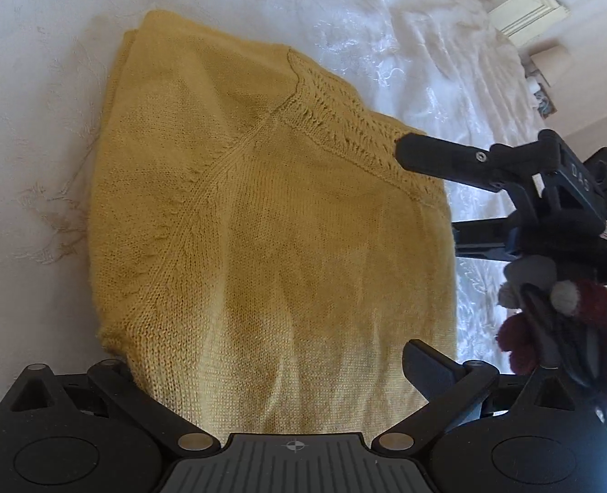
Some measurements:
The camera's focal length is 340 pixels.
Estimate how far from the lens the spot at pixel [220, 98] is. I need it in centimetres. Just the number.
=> 14.0
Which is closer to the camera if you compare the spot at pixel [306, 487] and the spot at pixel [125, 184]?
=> spot at pixel [306, 487]
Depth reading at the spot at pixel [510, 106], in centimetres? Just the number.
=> 67.9
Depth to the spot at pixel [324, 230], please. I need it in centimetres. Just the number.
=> 15.4
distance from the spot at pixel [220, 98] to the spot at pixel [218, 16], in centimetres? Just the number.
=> 8.7
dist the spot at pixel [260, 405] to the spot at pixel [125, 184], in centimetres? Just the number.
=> 9.5
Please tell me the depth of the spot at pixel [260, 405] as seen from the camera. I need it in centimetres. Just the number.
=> 11.9
